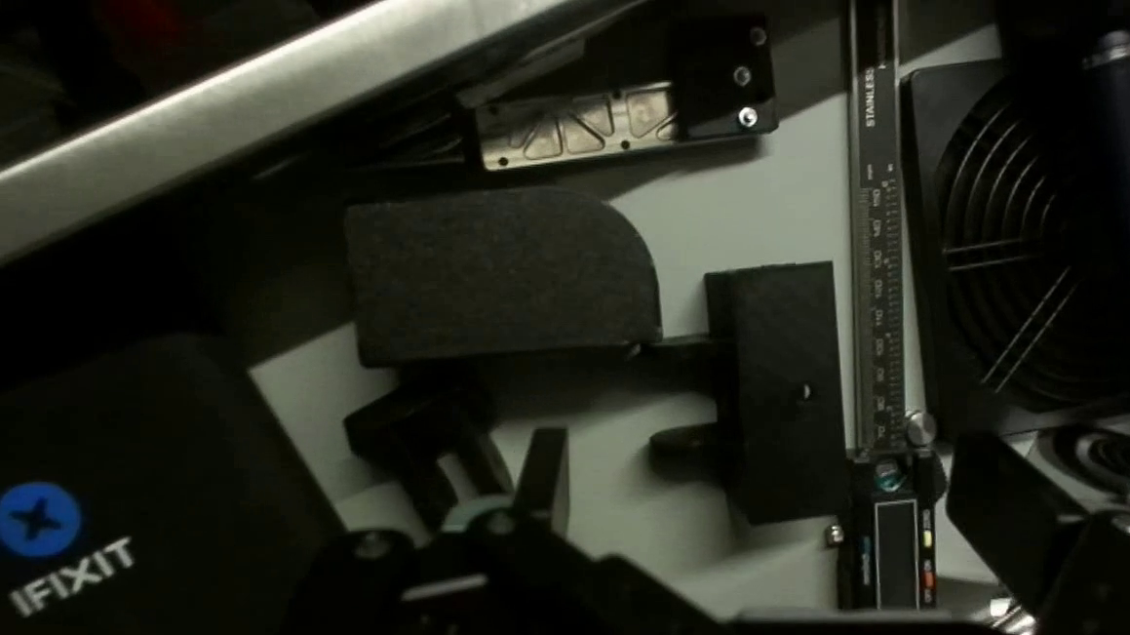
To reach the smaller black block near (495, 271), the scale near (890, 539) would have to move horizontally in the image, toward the left.
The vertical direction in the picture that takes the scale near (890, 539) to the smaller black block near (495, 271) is up.
